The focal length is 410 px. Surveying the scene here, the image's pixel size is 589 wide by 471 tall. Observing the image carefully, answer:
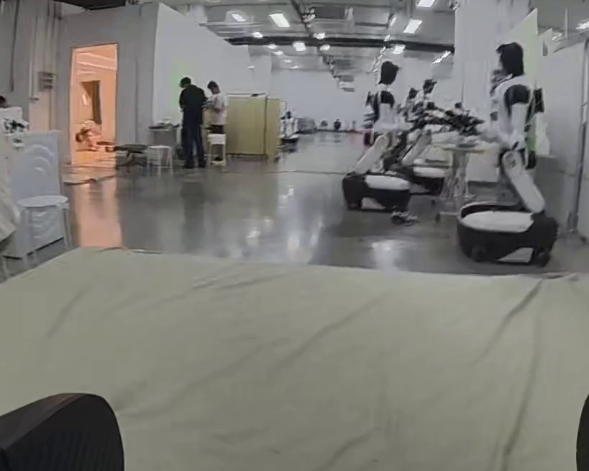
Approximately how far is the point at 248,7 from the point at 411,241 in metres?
7.153

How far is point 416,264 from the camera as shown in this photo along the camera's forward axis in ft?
8.852

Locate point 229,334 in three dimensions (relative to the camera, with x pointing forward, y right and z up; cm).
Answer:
(84.9, -14.0, -20.9)

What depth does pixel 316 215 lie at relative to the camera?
411.0 centimetres

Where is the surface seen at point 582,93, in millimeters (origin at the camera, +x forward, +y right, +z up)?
(2851, 2517, 1229)

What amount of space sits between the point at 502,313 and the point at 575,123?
3.172 m

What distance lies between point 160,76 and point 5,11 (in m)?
3.524

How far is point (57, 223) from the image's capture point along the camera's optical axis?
288.5 centimetres

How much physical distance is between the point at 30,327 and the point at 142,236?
260.7 centimetres

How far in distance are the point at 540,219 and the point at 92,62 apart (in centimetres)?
820.7

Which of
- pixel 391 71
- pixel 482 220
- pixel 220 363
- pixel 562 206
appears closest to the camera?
pixel 220 363

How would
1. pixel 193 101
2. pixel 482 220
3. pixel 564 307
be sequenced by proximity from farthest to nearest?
pixel 193 101, pixel 482 220, pixel 564 307

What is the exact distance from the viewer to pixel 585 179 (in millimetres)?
2918

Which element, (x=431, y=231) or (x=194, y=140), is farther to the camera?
(x=194, y=140)

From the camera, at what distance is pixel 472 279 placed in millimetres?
1154

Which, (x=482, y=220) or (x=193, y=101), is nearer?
(x=482, y=220)

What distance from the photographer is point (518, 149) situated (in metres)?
2.393

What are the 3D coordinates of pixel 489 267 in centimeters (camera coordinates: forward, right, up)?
(257.2, 131.6, -23.9)

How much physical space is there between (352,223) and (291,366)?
310.3cm

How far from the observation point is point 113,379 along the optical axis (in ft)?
2.174

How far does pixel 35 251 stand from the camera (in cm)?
261.7

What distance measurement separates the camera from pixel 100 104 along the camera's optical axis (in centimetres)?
743.6

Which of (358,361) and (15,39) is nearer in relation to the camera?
(358,361)
